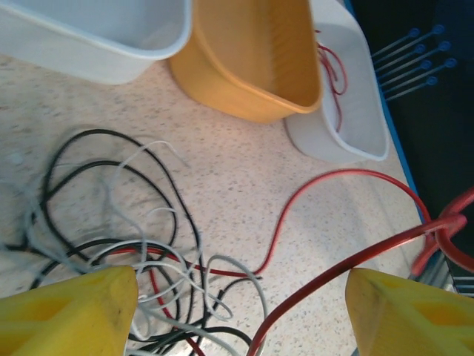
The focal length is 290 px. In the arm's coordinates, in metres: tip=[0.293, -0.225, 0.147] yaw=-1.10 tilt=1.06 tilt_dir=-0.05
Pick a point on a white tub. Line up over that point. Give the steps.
White tub: at (101, 41)
Where the gripper would land: (104, 286)
Error right in the image ≈ -0.046 m
Error up in the image ≈ 0.127 m
Image right, in the arm's axes = (cos(yaw), sin(yaw)) = (cos(-1.10), sin(-1.10)) = (0.454, -0.891)
Image up, in the arm's axes = (-sin(yaw), cos(yaw)) = (0.891, 0.454)
Move = error right * image right + error up * image up = -0.046 * (0.454, -0.891) + 0.127 * (0.891, 0.454) = (0.092, 0.099) m
New position = tip + move = (0.293, -0.225) + (0.092, 0.099) = (0.385, -0.126) m
Distance to move = sqrt(0.092^2 + 0.099^2) = 0.135 m
Lined up before the move (within 0.02 m)? 0.135 >= 0.02, so no
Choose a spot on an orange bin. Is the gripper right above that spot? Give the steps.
Orange bin: at (247, 63)
Where the gripper would land: (104, 286)
Error right in the image ≈ 0.115 m
Error up in the image ≈ 0.251 m
Image right, in the arm's axes = (cos(yaw), sin(yaw)) = (cos(-1.10), sin(-1.10)) = (0.454, -0.891)
Image up, in the arm's axes = (-sin(yaw), cos(yaw)) = (0.891, 0.454)
Move = error right * image right + error up * image up = 0.115 * (0.454, -0.891) + 0.251 * (0.891, 0.454) = (0.276, 0.011) m
New position = tip + move = (0.293, -0.225) + (0.276, 0.011) = (0.569, -0.214) m
Distance to move = sqrt(0.276^2 + 0.011^2) = 0.276 m
Lined up (within 0.02 m)? 0.276 >= 0.02, so no
